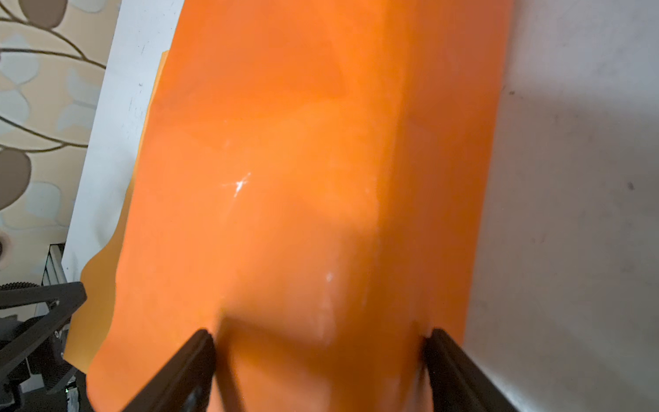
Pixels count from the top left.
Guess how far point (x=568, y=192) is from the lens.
About 105 mm

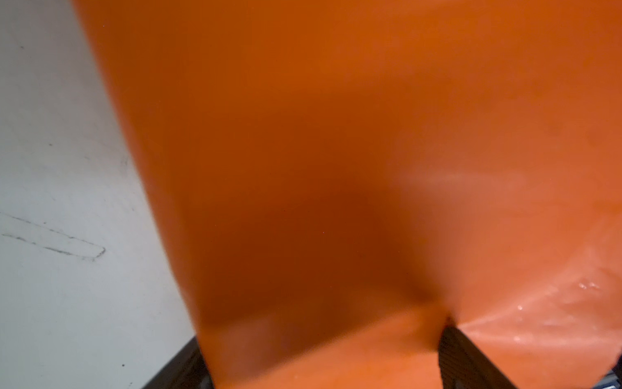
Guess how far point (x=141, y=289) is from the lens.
About 167 mm

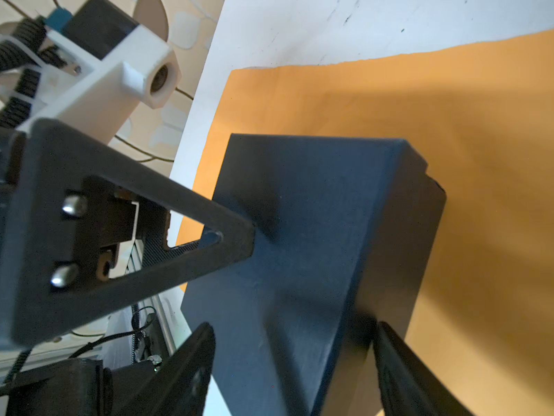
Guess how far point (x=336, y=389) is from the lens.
About 88 mm

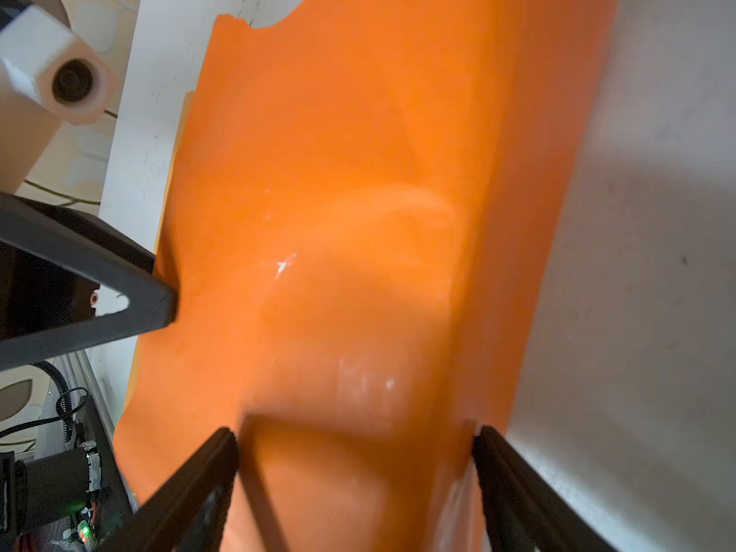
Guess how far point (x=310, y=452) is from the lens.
About 84 mm

